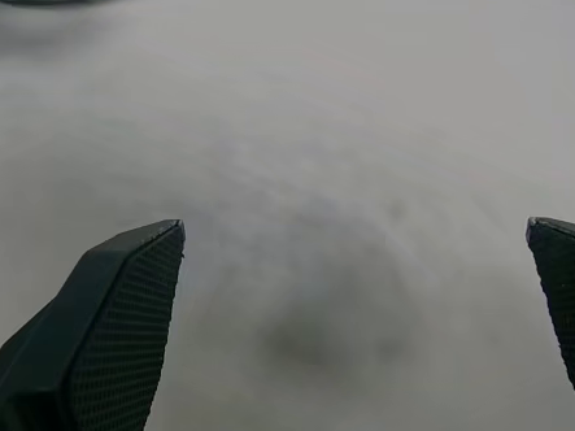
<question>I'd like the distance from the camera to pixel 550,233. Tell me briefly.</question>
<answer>Depth: 3.7 in.</answer>
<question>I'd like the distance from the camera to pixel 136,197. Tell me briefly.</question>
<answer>Depth: 6.3 in.</answer>
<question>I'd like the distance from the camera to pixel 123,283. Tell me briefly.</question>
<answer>Depth: 2.9 in.</answer>
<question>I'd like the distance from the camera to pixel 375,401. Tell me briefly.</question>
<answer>Depth: 4.7 in.</answer>
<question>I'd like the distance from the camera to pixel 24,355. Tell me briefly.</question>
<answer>Depth: 2.5 in.</answer>
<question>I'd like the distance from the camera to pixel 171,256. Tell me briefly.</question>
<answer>Depth: 3.8 in.</answer>
